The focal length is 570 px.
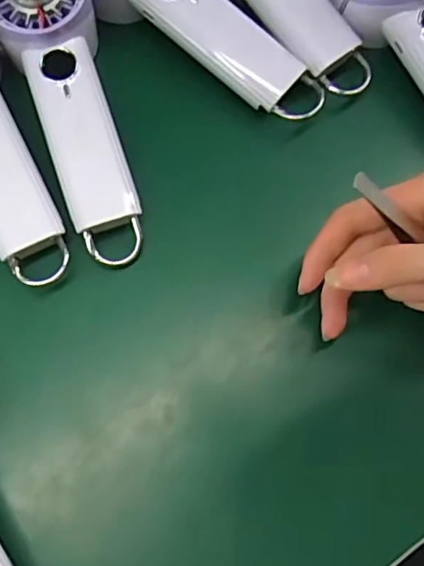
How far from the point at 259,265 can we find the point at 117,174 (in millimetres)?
109

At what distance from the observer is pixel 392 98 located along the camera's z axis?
38.9cm

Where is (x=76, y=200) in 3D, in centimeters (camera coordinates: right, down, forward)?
(-8.1, -4.9, 34.0)

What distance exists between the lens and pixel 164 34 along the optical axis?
374 millimetres

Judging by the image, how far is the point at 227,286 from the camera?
379 millimetres

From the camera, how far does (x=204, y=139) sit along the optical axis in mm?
377

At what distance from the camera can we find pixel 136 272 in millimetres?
368

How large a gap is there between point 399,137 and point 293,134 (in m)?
0.07

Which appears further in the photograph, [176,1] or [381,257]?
[176,1]

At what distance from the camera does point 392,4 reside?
356mm

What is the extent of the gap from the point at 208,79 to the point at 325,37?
3.29 inches

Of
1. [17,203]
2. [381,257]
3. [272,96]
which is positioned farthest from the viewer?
[272,96]

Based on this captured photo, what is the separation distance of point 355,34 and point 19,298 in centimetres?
27.6

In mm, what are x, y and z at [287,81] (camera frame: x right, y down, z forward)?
(48, -130, 370)

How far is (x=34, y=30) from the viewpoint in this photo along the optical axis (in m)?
0.33

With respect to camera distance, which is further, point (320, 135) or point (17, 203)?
point (320, 135)

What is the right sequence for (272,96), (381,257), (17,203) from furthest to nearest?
(272,96), (17,203), (381,257)

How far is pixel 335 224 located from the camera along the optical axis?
1.005 feet

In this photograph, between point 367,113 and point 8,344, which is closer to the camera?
point 8,344

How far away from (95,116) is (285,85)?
123mm

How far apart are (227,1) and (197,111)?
70 millimetres

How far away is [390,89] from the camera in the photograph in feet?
1.27

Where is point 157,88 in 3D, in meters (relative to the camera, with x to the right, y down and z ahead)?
(-0.037, -0.131, 0.385)
